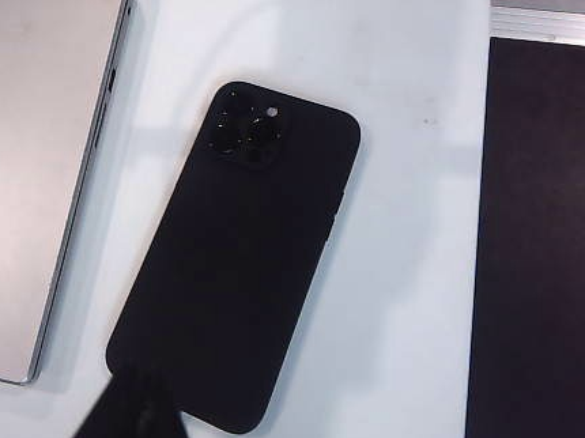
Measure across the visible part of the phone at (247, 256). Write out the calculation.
Physical size ≈ 7.8 cm
Edges: (161, 220), (310, 282)
Size in the image = sqrt((310 - 161)^2 + (282 - 220)^2) = 161 px
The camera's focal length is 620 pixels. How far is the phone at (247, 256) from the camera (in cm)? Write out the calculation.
Depth = focal length * physical size / size in the image = 620 * 7.8 / 161 = 30.0 cm
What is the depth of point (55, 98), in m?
0.334
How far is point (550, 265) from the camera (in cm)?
41.5
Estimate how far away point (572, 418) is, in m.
0.380
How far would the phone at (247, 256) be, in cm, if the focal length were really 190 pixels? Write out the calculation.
Depth = focal length * physical size / size in the image = 190 * 7.8 / 161 = 9.2 cm
